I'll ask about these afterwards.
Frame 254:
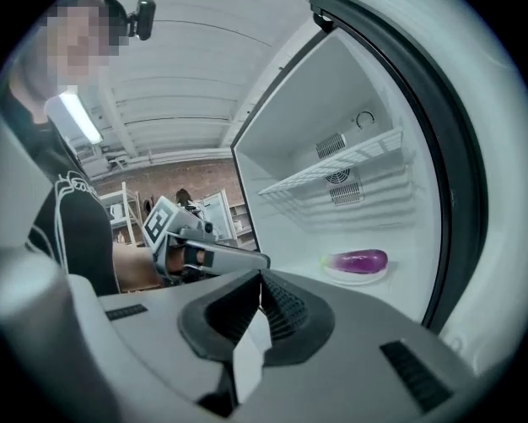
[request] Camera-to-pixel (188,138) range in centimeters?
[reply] 225.2
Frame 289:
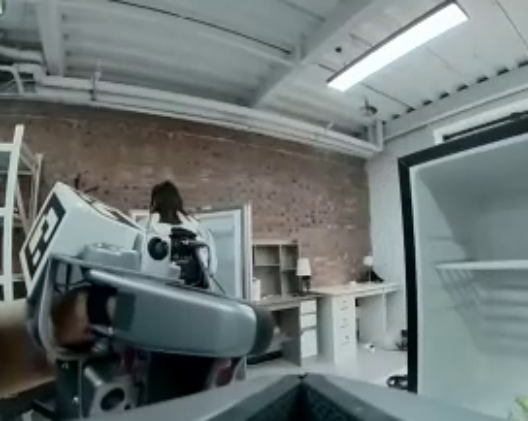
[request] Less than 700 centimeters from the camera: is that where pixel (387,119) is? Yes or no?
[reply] yes
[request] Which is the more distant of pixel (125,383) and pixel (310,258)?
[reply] pixel (310,258)
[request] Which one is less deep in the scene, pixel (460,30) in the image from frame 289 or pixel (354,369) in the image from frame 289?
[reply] pixel (460,30) in the image from frame 289
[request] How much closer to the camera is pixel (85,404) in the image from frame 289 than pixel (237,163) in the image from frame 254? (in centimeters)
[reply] 22.4
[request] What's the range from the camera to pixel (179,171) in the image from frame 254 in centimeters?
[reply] 247.4
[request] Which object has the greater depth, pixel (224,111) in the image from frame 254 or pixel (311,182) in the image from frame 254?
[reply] pixel (224,111) in the image from frame 254
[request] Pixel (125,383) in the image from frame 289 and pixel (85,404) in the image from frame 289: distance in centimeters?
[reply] 3.2
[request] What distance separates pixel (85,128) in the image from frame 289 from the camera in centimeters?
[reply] 256.2
